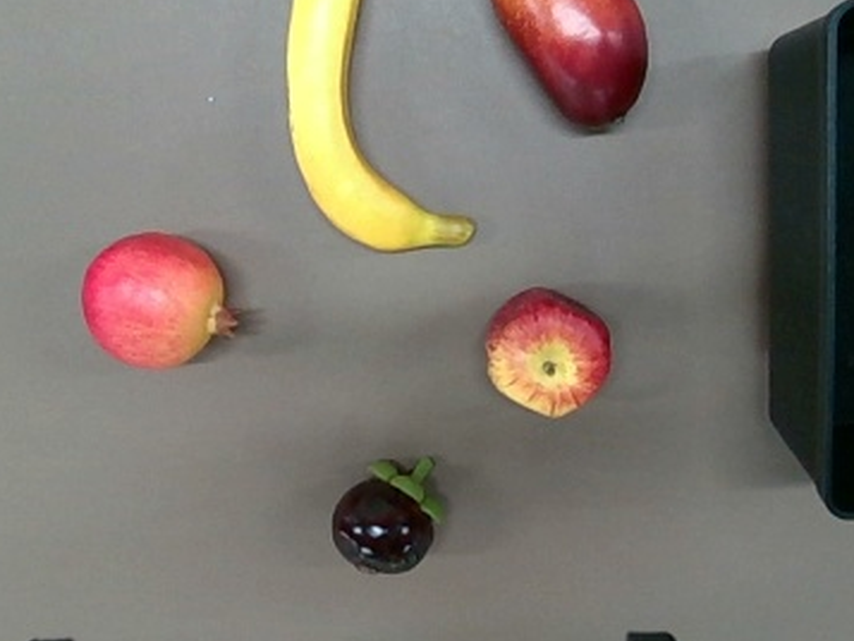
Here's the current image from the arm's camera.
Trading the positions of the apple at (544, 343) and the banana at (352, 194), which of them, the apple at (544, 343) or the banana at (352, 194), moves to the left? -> The apple
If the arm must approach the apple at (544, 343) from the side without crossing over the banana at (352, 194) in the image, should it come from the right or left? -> Right
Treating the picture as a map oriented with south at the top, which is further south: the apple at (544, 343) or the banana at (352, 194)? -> The banana
